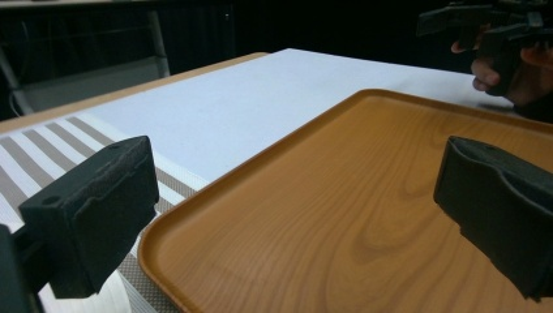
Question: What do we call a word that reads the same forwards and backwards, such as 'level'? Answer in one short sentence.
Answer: Such a word is called a palindrome.

Question: How far does the surface at (x=415, y=172) lie from the point of view of this shot? (in centimeters)
Answer: 25.5 cm.

Question: distance from the surface at (x=351, y=264) to the tray @ (x=339, y=209)? (in centimeters)
Answer: 4.9 cm.

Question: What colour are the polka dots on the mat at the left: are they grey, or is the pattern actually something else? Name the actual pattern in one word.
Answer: Stripes

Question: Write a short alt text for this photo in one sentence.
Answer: A brown tray rests on a white tabletop beside a patterned mat, with dark gripper jaws at both sides.

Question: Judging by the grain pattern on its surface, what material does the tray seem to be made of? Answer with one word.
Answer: Wood

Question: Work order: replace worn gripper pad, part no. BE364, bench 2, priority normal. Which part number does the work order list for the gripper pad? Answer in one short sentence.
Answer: The part number listed is BE364.

